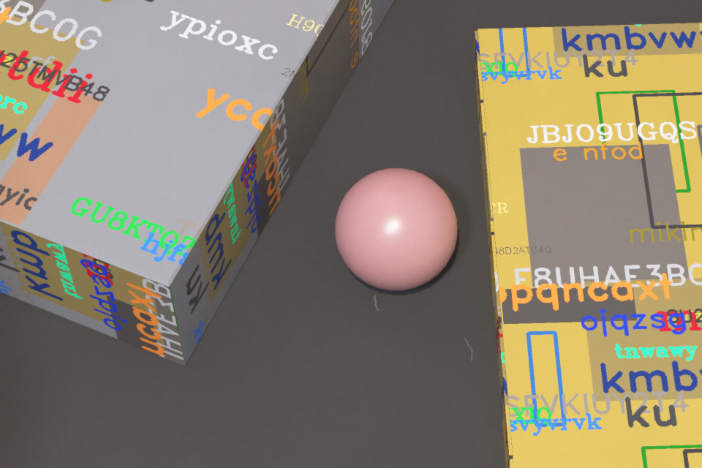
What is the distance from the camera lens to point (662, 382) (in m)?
0.53

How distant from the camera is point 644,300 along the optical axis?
0.55 m

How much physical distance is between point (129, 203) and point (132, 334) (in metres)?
0.05

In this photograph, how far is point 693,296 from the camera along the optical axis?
54.9 centimetres

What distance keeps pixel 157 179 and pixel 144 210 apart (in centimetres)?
1.2

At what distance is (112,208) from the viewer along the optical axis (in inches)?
20.74

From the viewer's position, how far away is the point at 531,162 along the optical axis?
1.900 ft

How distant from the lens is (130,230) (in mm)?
522

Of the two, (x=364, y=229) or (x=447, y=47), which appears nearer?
(x=364, y=229)

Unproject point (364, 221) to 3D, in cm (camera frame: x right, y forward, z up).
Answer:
(0.4, 54.1, 0.4)

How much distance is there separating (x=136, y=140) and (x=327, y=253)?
78mm

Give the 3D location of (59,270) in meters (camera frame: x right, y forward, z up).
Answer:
(-0.091, 0.536, -0.012)

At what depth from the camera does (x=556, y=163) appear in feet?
1.90

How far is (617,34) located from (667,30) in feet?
0.06

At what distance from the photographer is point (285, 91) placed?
552 millimetres

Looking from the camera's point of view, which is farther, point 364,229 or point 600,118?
point 600,118

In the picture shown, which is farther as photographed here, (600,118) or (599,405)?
(600,118)

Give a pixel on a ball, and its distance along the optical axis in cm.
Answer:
(395, 229), 53.8 cm
